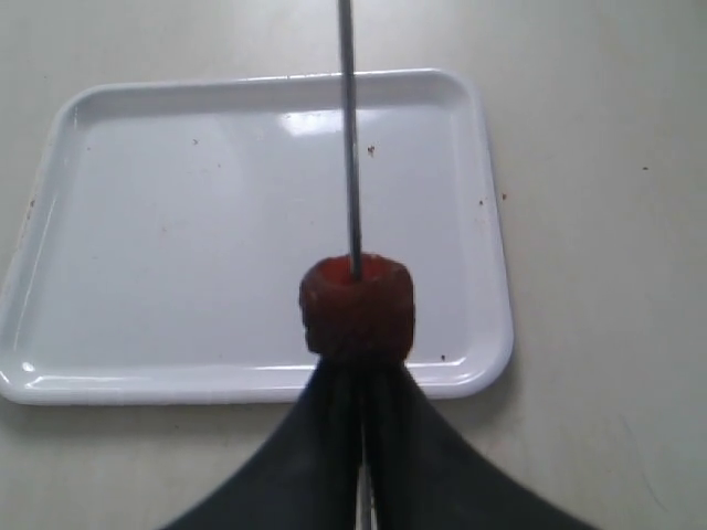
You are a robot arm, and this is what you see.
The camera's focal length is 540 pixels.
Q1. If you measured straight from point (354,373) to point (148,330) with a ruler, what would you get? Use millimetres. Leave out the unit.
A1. 205

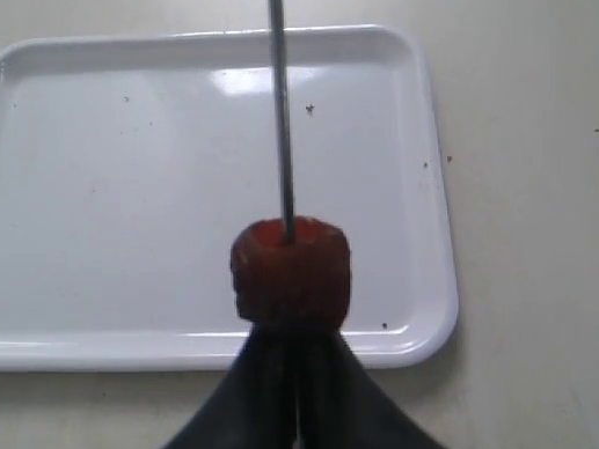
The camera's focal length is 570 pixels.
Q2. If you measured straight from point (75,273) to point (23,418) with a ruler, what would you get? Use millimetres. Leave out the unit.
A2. 68

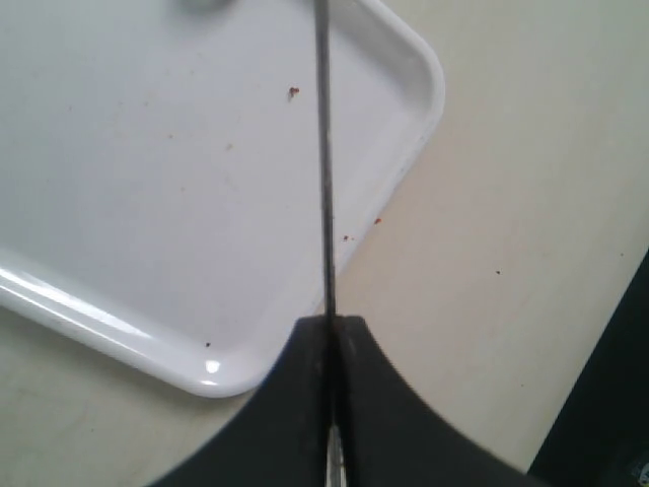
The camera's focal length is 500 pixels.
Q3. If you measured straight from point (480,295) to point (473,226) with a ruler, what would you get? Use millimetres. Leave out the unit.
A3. 40

